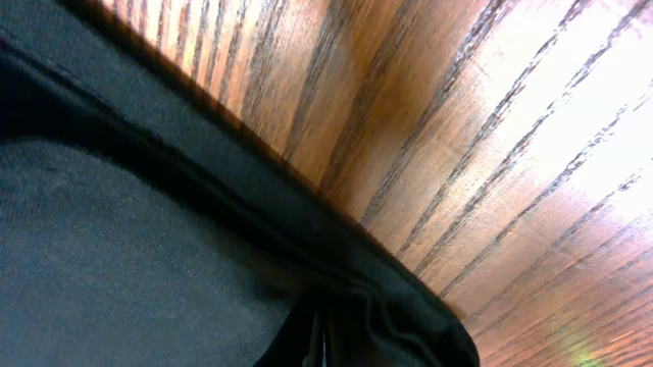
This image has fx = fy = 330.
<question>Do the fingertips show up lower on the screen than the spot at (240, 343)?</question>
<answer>No.</answer>
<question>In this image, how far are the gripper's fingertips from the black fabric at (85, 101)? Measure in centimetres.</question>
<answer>About 7.5 centimetres from the black fabric at (85, 101).</answer>
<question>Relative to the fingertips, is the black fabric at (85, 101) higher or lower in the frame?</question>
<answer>In the frame, the black fabric at (85, 101) appears higher than the fingertips.</answer>
